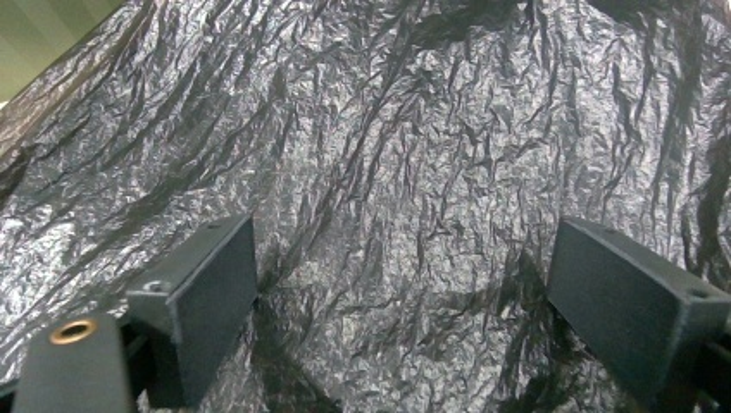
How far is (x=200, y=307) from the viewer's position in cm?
6.8

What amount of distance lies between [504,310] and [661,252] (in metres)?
0.047

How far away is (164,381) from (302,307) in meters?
0.046

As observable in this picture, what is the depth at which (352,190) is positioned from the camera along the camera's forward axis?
0.403ft

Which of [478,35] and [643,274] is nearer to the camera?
[643,274]

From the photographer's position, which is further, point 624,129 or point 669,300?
point 624,129

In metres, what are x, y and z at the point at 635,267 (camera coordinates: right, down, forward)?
(0.049, 0.011, 0.067)

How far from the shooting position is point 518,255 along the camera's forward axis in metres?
0.114

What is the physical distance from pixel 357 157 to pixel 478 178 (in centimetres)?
4.1

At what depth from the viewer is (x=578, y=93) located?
13.8 cm

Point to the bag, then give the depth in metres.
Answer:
(406,172), 0.125 metres

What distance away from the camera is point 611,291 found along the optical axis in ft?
0.236

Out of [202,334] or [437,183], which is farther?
[437,183]

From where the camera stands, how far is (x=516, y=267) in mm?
112

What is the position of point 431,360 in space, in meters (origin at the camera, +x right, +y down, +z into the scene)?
(0.018, 0.041, 0.101)

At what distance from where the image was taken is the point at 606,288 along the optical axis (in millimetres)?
73

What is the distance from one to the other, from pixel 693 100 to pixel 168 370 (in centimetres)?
18.2

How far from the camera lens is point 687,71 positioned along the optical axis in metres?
0.141
